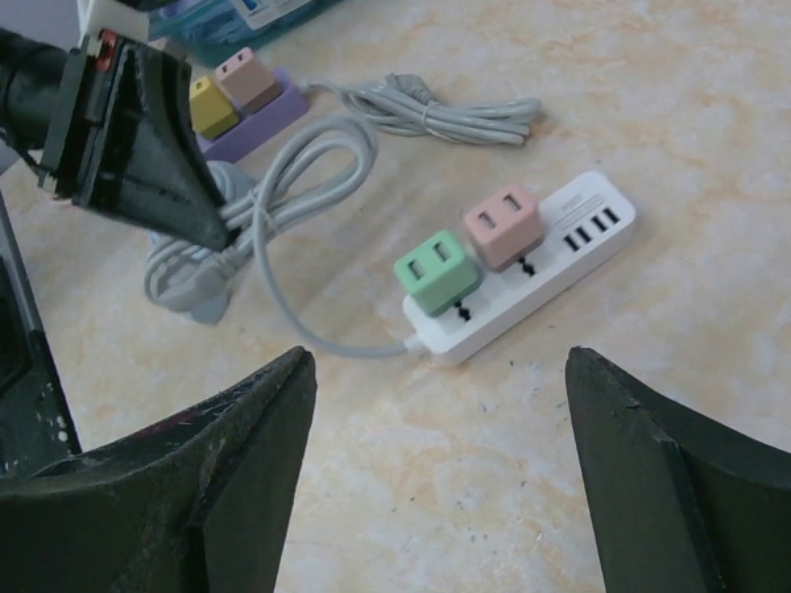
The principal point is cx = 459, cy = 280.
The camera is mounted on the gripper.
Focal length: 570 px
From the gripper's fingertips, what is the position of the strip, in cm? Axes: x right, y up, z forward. (4.3, 1.8, 21.5)
